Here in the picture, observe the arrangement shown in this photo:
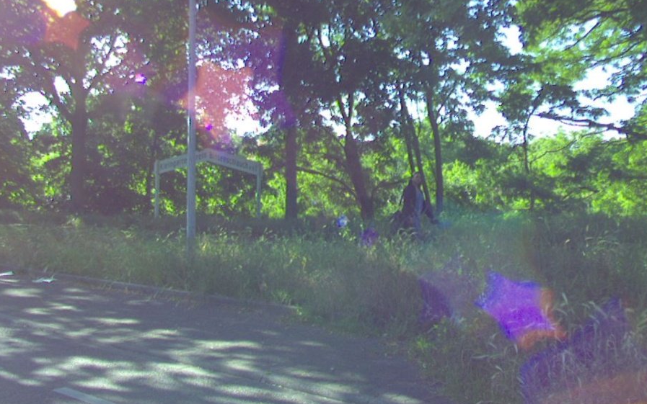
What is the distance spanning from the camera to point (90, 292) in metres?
10.1

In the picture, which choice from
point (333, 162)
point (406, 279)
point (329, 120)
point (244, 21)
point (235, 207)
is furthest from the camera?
point (235, 207)

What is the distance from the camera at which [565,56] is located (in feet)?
84.5

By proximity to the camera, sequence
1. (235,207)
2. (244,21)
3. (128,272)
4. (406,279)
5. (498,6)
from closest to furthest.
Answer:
(406,279) → (128,272) → (498,6) → (244,21) → (235,207)

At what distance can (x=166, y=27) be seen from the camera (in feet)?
75.0

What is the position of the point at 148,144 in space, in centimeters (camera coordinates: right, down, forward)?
(-652, -209, 2628)

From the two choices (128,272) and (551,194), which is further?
(551,194)

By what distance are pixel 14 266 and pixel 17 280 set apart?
3.35ft

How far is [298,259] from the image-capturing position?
9.63m

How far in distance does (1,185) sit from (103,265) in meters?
23.3

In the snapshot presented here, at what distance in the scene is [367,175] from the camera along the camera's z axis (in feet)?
87.9

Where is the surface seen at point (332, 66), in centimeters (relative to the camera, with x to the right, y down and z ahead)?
(20, -336, 1826)

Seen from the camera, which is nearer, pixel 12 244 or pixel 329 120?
pixel 12 244

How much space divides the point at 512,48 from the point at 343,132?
6.01m

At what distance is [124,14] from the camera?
12711mm

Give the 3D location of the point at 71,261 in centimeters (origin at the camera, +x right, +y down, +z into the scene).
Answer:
(-397, 92, 1113)

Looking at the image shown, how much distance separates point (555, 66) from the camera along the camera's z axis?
25.6m

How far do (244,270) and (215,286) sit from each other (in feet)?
2.55

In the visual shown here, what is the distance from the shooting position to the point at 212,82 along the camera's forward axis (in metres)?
17.0

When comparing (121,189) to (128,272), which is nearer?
(128,272)

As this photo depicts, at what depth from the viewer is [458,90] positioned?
21.7 meters

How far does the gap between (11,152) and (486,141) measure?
2194cm

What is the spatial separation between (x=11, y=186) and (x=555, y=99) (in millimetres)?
26470
